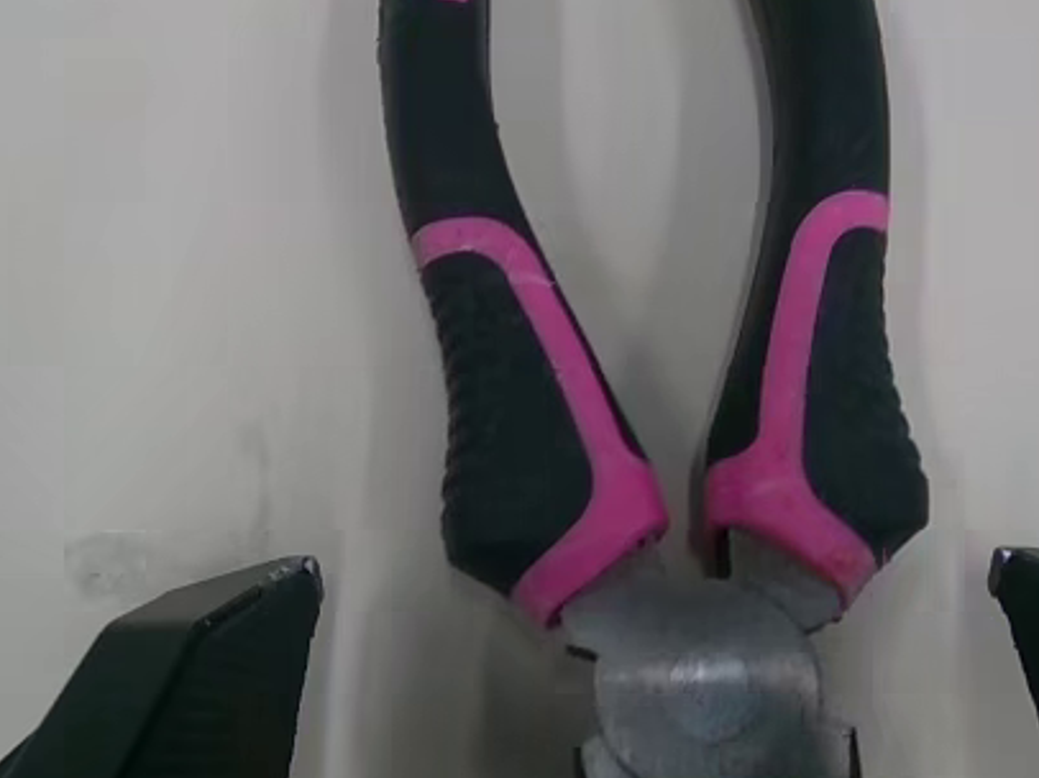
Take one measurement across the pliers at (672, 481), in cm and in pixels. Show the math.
Actual size ≈ 4.8 cm
Endpoints: (443, 505), (916, 456)
Size in the image = √((916 − 443)² + (505 − 456)²) = 476 px
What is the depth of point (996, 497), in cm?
11.0
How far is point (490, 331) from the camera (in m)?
0.10
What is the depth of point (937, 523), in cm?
11.0
